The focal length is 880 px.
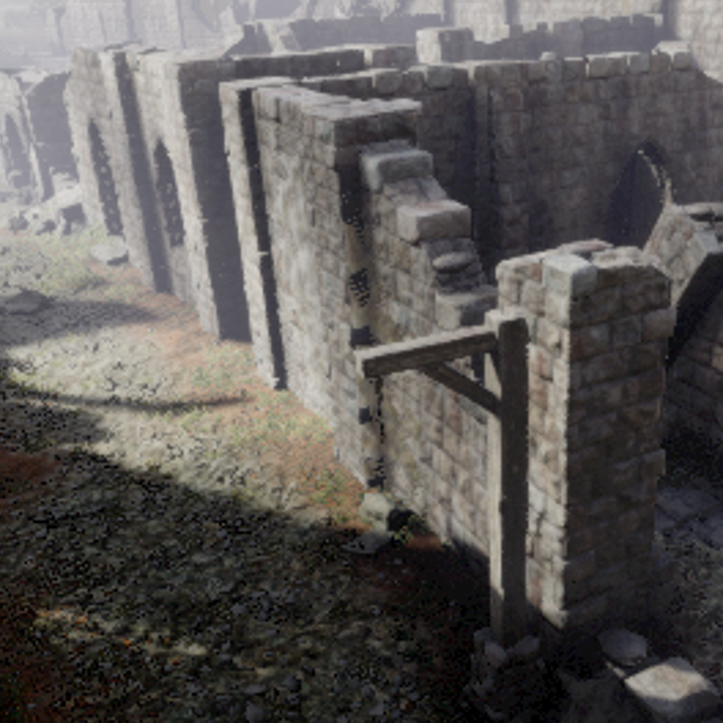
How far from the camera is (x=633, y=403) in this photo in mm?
8910

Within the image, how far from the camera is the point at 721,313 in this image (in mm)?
13418

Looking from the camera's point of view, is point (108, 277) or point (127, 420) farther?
point (108, 277)

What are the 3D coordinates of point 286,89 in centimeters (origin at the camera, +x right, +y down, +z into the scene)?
(-127, -486, 1617)

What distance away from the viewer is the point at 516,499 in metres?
8.22

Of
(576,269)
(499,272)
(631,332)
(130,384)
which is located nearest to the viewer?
(576,269)

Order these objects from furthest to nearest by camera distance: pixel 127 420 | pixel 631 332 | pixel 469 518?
pixel 127 420
pixel 469 518
pixel 631 332

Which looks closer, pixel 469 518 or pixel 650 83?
pixel 469 518

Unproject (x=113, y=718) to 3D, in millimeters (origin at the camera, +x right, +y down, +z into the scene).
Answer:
(-2740, 4035, 10017)

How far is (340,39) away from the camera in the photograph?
1647 inches

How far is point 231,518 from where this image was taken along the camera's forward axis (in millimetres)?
13832

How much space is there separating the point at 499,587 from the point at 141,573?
6.05 meters

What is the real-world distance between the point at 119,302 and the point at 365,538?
14.4 m

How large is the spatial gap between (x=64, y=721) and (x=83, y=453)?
22.7 ft

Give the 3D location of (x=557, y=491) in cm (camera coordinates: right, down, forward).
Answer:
(210, 138, 906)

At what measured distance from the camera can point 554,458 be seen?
8.97 meters

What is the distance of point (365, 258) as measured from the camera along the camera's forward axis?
1303cm

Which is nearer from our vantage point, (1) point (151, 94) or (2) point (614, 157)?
(2) point (614, 157)

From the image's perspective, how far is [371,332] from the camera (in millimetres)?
13499

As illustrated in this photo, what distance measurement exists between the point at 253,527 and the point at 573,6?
3034 centimetres

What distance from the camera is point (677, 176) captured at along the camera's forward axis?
70.3 ft

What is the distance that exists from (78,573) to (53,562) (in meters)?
0.57

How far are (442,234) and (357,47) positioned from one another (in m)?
11.7
